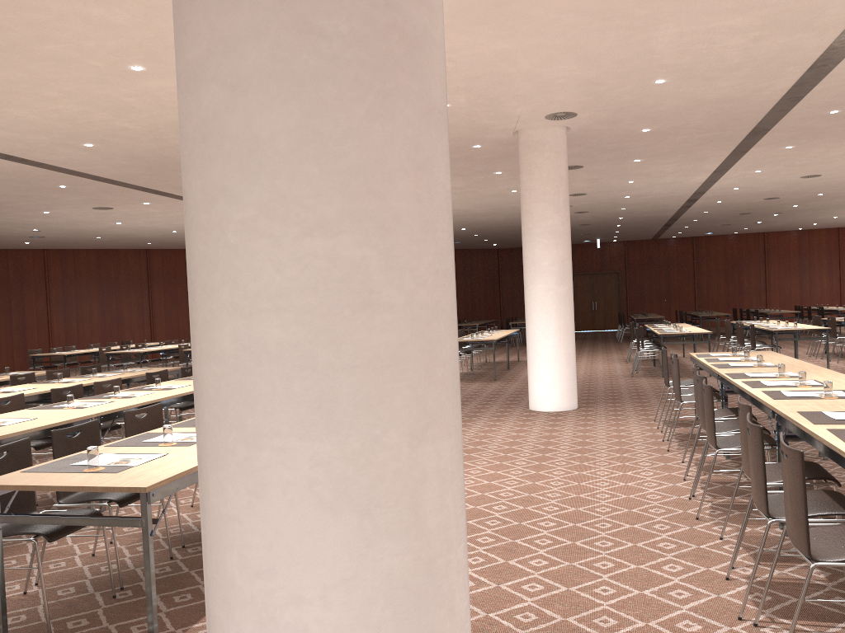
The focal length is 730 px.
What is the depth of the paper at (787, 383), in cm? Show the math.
Edge pixels: (761, 383), (821, 383)
Physical size ~ 47.5 cm
Size in the image = 821 - 761 = 60 px
Distance = focal length * physical size / size in the image = 730 * 47.5 / 60 = 577.9 cm
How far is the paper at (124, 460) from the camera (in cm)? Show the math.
Edge pixels: (71, 464), (165, 454)
Physical size ~ 51.2 cm
Size in the image = sqrt((165 - 71)**2 + (464 - 454)**2) = 95 px
Distance = focal length * physical size / size in the image = 730 * 51.2 / 95 = 393.4 cm
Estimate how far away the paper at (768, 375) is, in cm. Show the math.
Edge pixels: (745, 375), (798, 375)
Physical size ~ 46.5 cm
Size in the image = 798 - 745 = 53 px
Distance = focal length * physical size / size in the image = 730 * 46.5 / 53 = 640.5 cm
